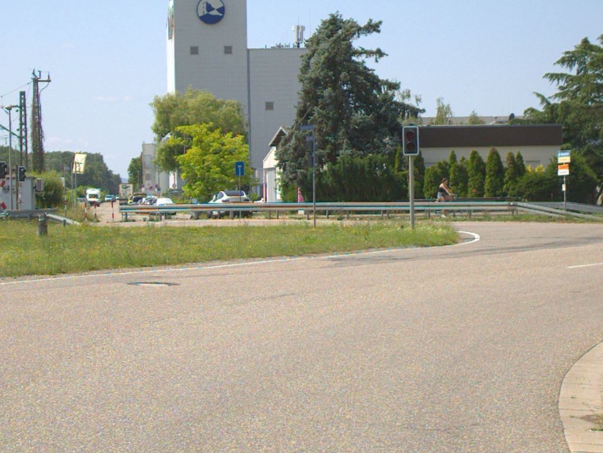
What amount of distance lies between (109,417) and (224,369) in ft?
9.79

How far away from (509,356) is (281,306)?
225 inches

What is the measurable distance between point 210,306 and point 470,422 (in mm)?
9682

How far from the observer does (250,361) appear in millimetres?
14878

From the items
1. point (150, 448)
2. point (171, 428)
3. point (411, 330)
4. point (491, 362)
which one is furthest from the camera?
point (411, 330)

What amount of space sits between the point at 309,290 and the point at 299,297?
1.40 m

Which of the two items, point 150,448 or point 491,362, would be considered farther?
point 491,362

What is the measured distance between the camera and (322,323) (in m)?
18.6

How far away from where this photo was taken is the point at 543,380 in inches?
535

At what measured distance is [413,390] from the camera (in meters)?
12.9

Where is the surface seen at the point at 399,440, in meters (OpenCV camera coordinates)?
(0.59, 1.27, 10.65)

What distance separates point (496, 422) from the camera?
1144 cm

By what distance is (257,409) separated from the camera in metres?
11.8

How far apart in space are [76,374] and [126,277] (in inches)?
483

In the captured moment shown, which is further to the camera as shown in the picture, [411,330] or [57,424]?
[411,330]

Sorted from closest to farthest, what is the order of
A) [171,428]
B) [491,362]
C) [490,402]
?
[171,428] < [490,402] < [491,362]

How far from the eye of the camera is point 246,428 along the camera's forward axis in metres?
11.0

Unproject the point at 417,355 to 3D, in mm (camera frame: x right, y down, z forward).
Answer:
(1006, 1109, 15449)

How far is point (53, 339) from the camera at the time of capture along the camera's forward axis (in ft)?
54.2

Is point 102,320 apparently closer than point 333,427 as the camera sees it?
No

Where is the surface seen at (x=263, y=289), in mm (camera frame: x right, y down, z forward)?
(-512, 840, 23644)

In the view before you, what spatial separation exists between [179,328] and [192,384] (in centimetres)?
476

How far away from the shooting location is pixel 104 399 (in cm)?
1226
